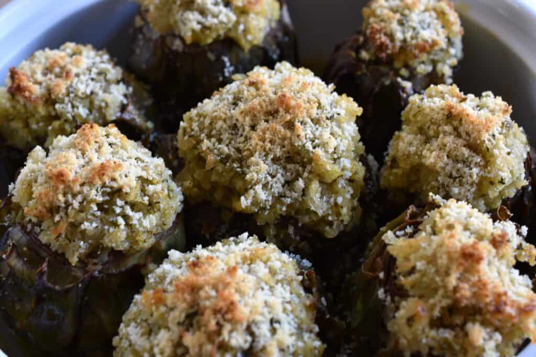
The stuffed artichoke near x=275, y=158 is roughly 6.5 centimetres across.
